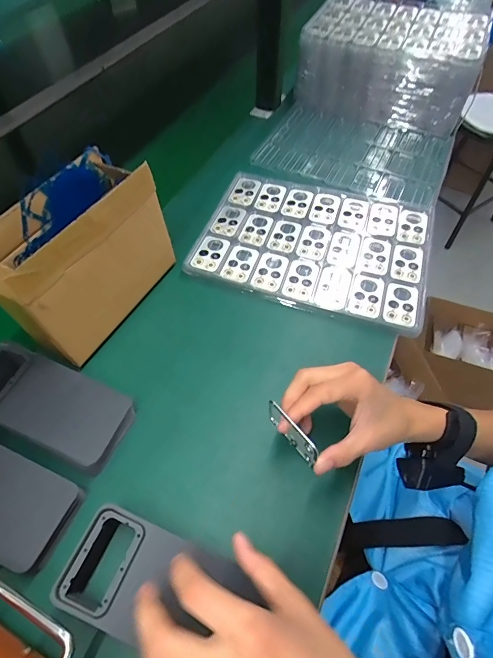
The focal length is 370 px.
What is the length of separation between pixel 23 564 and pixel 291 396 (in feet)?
0.860

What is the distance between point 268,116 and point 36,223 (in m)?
0.529

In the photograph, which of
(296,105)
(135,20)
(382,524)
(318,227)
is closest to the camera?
(382,524)

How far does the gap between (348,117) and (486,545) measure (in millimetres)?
696

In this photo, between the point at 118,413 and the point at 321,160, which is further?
the point at 321,160

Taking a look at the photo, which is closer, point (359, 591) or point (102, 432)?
point (102, 432)

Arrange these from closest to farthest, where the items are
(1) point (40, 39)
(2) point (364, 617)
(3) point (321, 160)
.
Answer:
(2) point (364, 617), (3) point (321, 160), (1) point (40, 39)

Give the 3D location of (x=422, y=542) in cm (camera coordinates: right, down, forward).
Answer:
(21.1, 25.5, 43.7)

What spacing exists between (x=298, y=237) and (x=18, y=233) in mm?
349

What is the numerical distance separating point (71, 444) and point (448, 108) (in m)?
0.820

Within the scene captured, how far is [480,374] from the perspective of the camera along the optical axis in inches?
41.97

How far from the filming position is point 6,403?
36.2 cm

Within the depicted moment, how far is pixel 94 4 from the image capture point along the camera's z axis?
143.0cm

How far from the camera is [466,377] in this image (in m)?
1.086

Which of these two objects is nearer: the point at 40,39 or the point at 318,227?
the point at 318,227

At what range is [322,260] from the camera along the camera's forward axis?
502 mm

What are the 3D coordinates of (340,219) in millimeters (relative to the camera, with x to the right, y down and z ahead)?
(141, -165, 548)

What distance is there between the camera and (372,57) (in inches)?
24.42

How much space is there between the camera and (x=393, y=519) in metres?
0.473

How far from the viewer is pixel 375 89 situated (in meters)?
0.680

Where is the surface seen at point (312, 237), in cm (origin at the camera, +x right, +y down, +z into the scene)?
(9.6, -13.3, 53.1)

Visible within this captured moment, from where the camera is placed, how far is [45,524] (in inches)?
12.59

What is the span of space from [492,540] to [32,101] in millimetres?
1192
